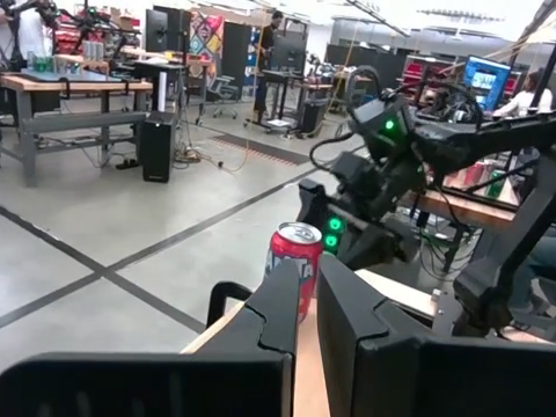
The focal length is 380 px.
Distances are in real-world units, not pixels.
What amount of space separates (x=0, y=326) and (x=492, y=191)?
237.5 cm

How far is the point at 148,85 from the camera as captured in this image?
3.567m

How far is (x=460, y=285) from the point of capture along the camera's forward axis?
70.3 centimetres

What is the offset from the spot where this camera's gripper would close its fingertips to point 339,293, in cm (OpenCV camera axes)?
(0.7, -0.2, -2.9)

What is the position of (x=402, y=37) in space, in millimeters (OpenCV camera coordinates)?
(1716, -2358, 5230)

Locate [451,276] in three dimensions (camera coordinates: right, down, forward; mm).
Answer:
(1211, 475, 2658)

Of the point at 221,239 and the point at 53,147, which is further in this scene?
the point at 53,147

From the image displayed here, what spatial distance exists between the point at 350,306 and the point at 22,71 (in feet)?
12.431

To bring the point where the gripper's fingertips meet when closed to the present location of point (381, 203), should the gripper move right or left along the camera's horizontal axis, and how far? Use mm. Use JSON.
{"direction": "right", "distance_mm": 125}

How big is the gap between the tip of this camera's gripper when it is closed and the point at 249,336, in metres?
0.048

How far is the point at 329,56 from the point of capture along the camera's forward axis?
5518 mm

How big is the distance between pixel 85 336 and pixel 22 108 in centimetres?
211.0

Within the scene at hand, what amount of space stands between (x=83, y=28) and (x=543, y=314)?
3.928 m

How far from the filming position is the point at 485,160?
1.933 meters

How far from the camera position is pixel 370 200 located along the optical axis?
18.88 inches

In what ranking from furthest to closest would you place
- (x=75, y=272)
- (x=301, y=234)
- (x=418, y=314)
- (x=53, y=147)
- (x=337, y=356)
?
(x=53, y=147), (x=75, y=272), (x=418, y=314), (x=301, y=234), (x=337, y=356)

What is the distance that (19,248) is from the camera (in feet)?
7.268

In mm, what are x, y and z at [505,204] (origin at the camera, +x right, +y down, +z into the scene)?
(987, -17, 1653)

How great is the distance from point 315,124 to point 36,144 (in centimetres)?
392.7

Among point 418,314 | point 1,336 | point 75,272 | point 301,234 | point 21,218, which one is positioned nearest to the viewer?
point 301,234

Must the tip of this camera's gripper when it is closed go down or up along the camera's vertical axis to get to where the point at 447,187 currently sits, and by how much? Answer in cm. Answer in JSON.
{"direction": "up", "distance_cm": 11.8}

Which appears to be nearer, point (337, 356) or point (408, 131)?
point (337, 356)

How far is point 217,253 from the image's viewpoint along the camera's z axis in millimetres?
2573

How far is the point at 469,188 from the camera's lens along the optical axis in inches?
68.51

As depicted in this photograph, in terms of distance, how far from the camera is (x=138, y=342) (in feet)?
5.636

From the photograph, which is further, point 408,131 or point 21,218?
point 21,218

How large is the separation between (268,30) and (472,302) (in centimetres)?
534.4
